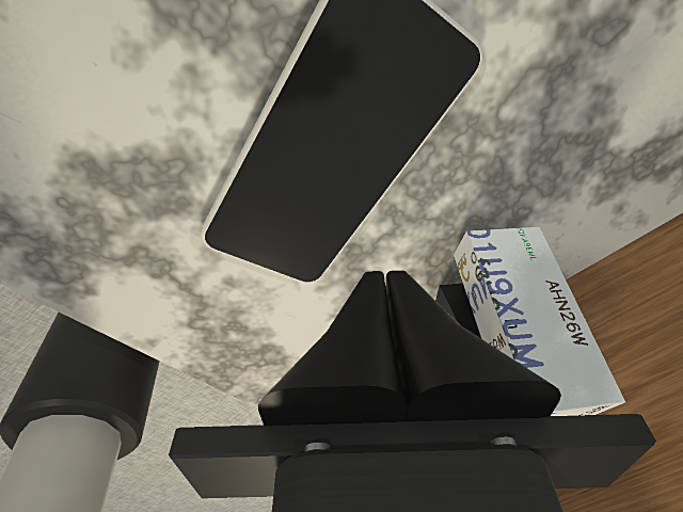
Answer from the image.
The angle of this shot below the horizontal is 51°.
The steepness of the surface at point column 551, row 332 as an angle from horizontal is 72°.
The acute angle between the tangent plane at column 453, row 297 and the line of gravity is 0°.
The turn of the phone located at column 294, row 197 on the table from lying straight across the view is 57°.
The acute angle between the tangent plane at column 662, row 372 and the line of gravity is 0°.
